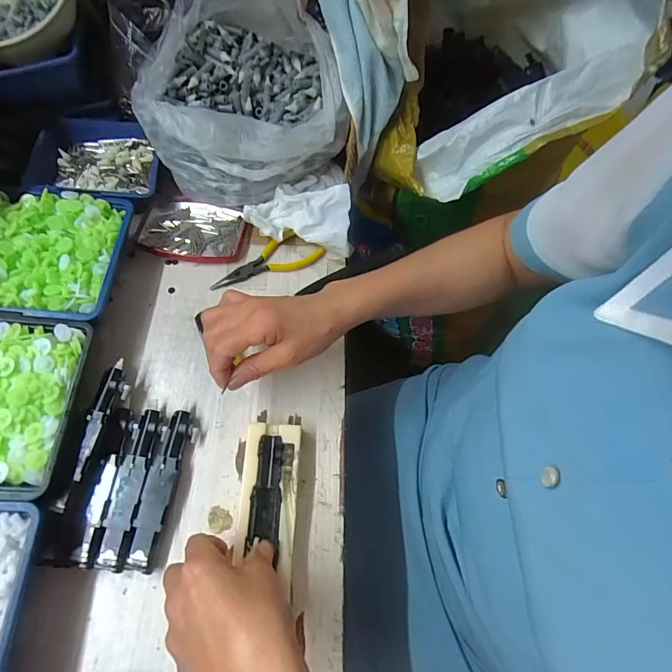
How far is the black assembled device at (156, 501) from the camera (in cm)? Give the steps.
Edge pixels: (186, 411), (133, 569)
Real span ≈ 13.9 cm
Apparent span = √((186 − 133)² + (569 − 411)²) = 167 px
Focal length ≈ 400 px
Distance = focal length × real span / apparent span = 400 × 13.9 / 167 = 33.3 cm
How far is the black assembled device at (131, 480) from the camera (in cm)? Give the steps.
Edge pixels: (150, 409), (107, 569)
Real span ≈ 13.8 cm
Apparent span = √((150 − 107)² + (569 − 409)²) = 166 px
Distance = focal length × real span / apparent span = 400 × 13.8 / 166 = 33.3 cm
